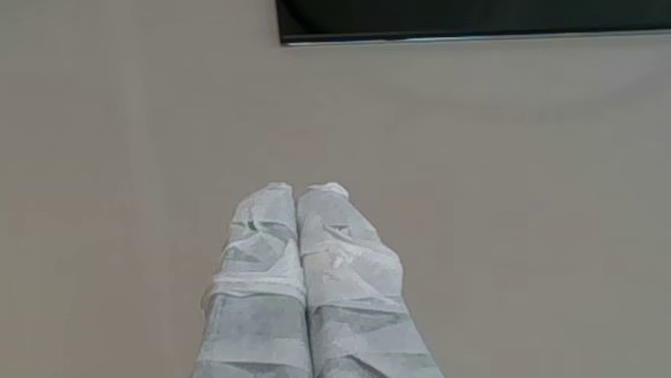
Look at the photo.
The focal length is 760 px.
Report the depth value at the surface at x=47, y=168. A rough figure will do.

34 cm

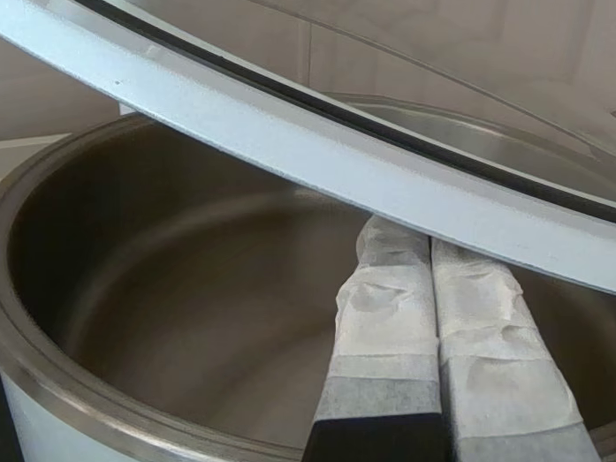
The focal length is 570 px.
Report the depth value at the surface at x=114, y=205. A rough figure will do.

34 cm

